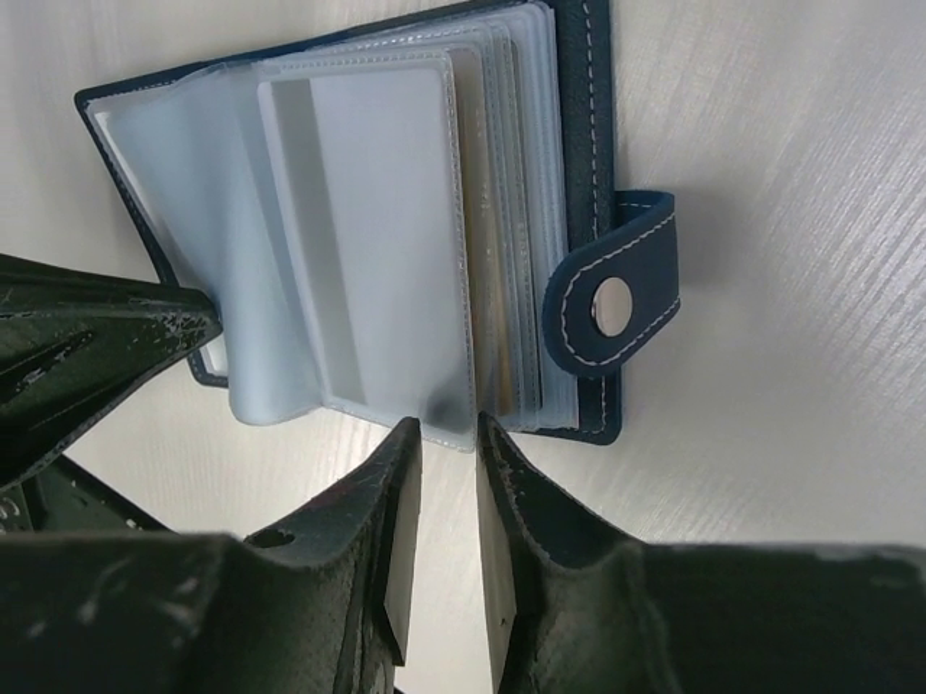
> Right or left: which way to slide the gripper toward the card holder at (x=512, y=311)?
right
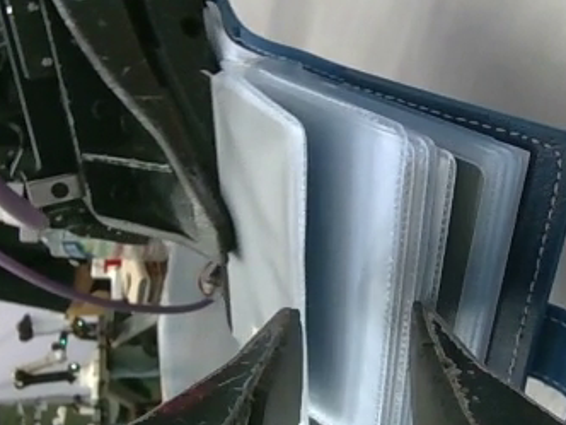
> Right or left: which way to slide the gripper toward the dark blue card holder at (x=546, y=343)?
right
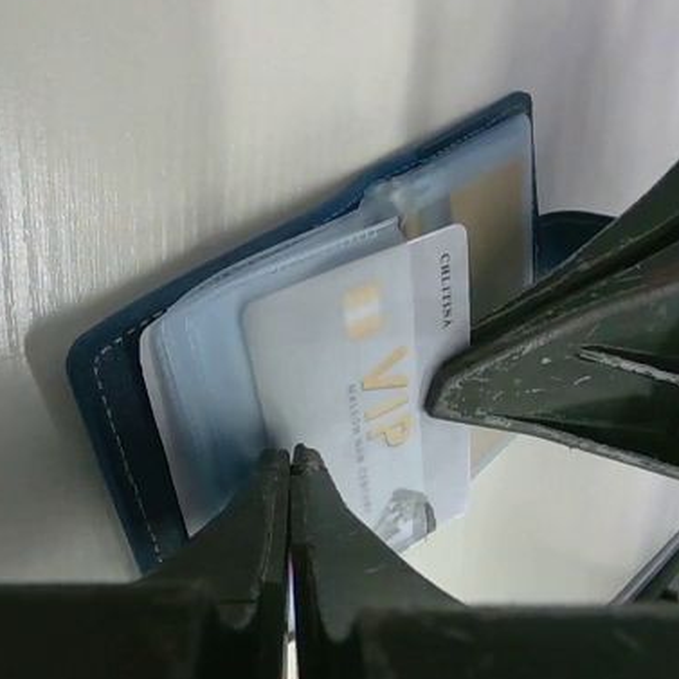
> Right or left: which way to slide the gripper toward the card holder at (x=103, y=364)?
left
